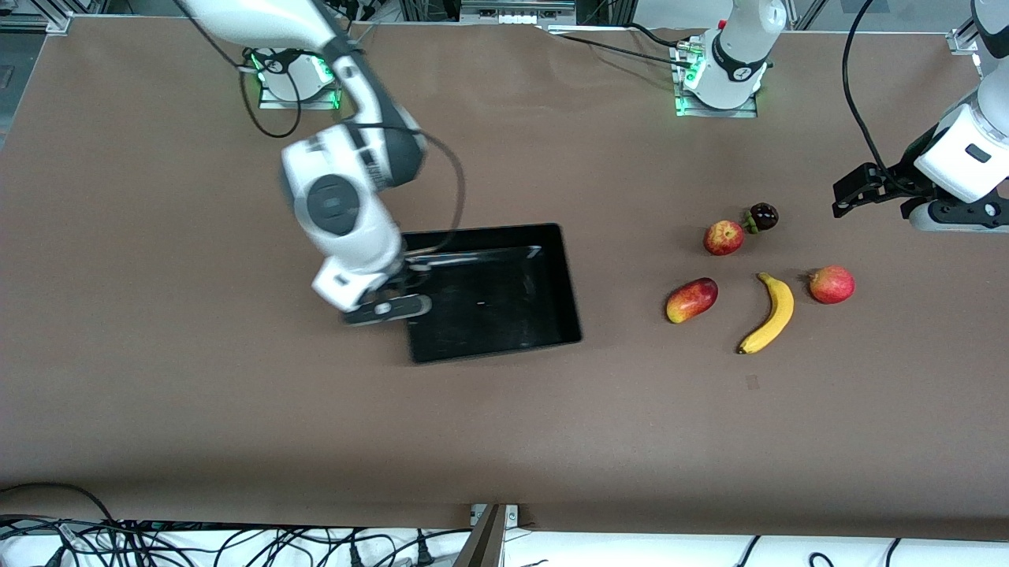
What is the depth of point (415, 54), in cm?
131.1
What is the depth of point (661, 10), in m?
2.241
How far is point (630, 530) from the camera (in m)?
0.959
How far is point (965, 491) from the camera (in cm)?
98.2
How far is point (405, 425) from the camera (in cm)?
101.6
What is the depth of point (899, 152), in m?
1.224
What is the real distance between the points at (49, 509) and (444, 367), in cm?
78.2
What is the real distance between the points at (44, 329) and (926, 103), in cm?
208.8
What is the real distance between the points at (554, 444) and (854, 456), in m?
0.584
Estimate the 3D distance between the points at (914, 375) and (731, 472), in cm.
44.2
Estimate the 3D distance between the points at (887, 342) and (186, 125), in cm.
165.5
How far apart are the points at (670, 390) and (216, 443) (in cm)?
90.3
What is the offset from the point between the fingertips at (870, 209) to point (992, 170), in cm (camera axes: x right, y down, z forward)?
-3.7, -0.6, -21.1
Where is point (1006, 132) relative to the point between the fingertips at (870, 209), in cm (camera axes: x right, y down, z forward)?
-3.8, -3.7, -22.5
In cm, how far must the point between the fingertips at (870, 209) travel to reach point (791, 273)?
45.8
